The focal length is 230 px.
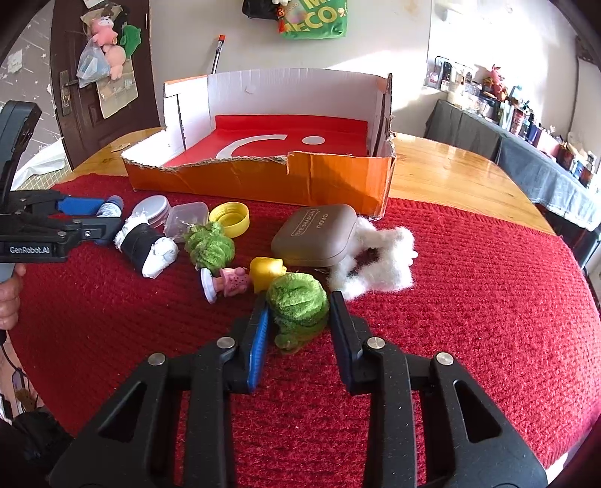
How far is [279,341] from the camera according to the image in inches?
4.11

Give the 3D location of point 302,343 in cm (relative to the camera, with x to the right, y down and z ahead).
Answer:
(0.2, 5.1, 10.5)

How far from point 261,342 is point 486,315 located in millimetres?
148

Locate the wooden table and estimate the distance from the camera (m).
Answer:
(450, 168), 0.294 m

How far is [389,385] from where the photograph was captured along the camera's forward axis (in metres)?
0.053

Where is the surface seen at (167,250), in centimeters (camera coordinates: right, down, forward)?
(-9.3, 0.8, 14.5)

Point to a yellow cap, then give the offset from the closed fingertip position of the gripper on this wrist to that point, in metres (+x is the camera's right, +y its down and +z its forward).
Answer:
(230,219), offset (-0.055, -0.053, 0.048)

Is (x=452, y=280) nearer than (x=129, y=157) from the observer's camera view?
Yes

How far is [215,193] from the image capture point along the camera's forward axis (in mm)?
205

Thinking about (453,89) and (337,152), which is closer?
(337,152)

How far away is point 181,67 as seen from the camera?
1.126 metres

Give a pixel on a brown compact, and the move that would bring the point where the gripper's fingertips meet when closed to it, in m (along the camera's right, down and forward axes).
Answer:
(315, 235), offset (0.008, -0.039, 0.001)

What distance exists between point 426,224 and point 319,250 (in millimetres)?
114

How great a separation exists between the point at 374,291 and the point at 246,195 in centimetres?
13.5

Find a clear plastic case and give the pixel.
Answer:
[186,219]

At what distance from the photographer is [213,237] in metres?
0.137

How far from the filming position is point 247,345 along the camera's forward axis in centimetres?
7.5

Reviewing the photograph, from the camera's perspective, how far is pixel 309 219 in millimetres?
143

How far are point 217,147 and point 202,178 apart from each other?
0.453 ft

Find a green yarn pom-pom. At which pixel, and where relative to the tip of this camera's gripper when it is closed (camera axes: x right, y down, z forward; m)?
(299, 301), offset (-0.001, -0.010, -0.033)

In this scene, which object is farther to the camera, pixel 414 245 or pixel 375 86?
pixel 375 86

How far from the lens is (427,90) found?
0.937m

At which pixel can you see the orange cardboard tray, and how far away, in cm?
(337, 180), 16.3 cm
